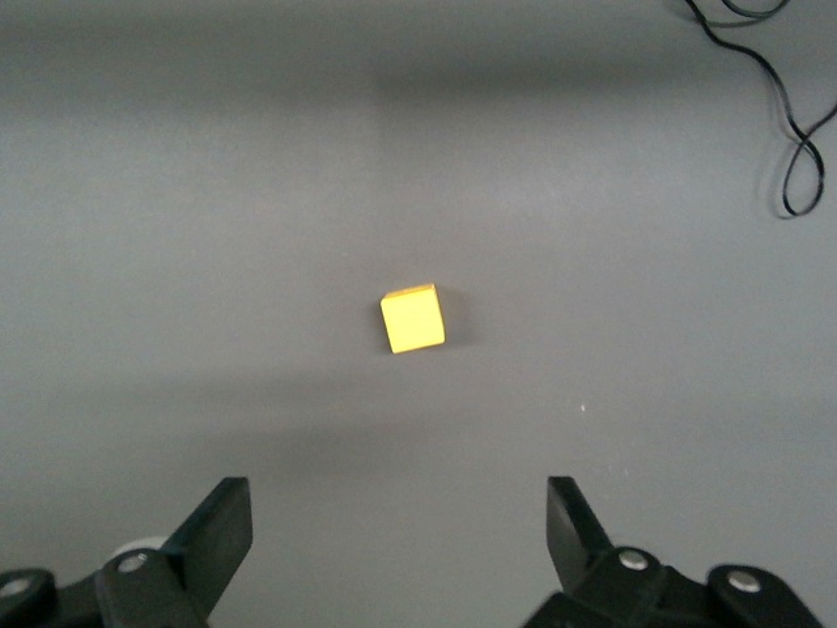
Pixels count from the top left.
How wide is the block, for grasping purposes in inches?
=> 1.9 in
